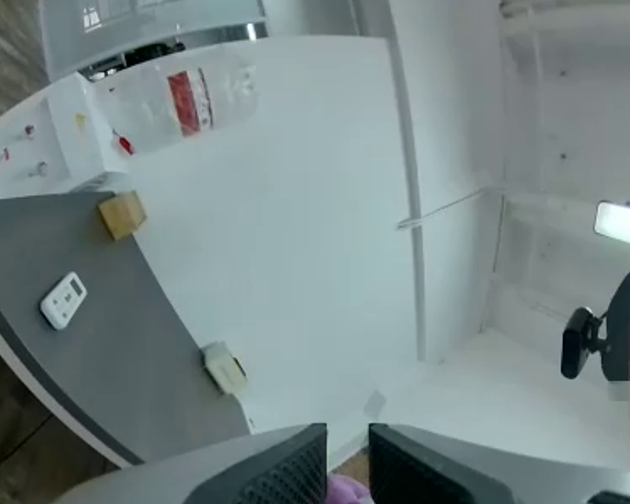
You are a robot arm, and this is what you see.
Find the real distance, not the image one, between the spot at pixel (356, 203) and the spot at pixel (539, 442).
2.18 m

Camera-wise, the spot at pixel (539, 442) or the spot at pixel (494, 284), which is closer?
the spot at pixel (539, 442)

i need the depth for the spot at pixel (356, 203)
1.26 m

